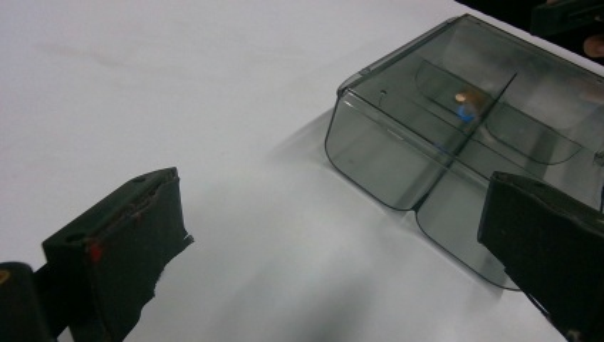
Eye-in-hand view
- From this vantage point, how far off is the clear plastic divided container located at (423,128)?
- 8.6 inches.
